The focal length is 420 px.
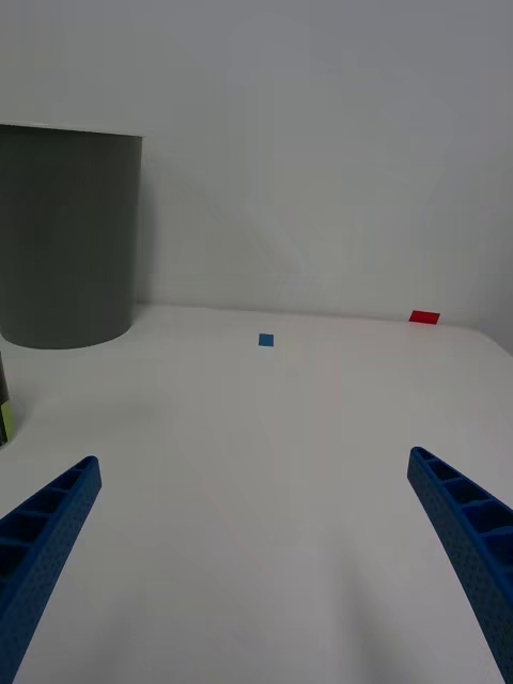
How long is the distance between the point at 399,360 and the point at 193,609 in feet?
1.240

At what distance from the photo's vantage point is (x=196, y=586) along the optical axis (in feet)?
0.785

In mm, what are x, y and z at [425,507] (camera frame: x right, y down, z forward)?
(57, 53, 136)

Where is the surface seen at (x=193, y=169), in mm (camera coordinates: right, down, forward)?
(-80, -242, 575)

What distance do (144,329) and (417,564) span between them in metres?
0.434

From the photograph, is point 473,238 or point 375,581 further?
point 473,238

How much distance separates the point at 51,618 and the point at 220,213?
1.660 feet

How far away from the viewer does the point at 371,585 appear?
238 millimetres

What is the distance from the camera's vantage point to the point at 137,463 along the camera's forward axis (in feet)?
1.099

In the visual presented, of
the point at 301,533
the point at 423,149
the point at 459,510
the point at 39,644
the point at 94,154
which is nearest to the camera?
the point at 459,510

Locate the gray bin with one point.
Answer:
(66, 241)

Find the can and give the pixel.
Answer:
(5, 412)

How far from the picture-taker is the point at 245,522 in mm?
283

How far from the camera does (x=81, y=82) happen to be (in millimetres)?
546

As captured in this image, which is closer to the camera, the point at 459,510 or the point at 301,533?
the point at 459,510

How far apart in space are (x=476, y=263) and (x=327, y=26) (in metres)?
0.356

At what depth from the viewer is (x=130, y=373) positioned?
0.464 meters

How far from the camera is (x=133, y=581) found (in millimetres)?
242

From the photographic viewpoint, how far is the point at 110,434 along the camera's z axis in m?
0.367
